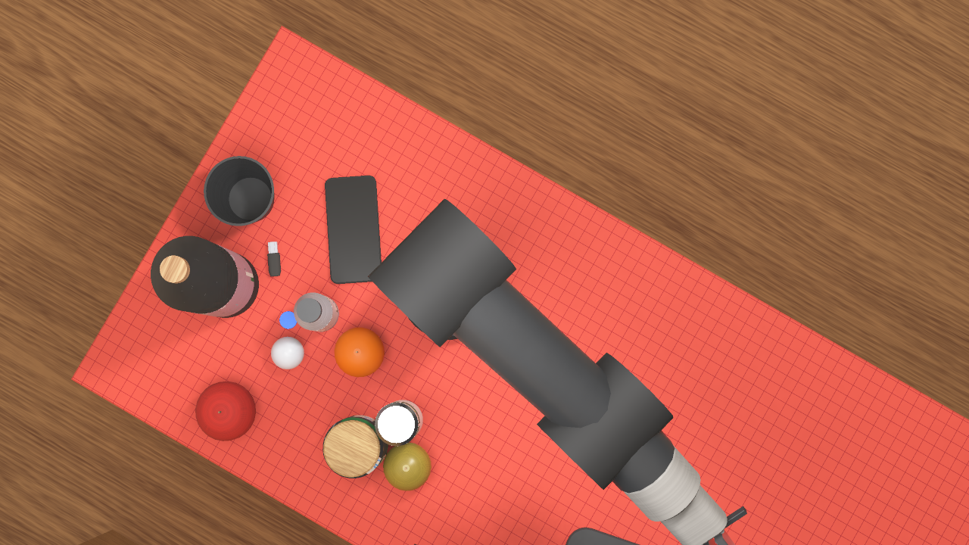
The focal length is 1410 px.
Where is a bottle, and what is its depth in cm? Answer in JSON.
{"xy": [204, 278], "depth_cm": 159.6}
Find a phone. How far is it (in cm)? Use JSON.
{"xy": [352, 228], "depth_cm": 185.8}
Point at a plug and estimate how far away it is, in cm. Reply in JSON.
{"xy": [273, 260], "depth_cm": 185.2}
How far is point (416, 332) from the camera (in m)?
1.857
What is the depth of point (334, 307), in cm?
181.7
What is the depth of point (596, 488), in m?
1.844
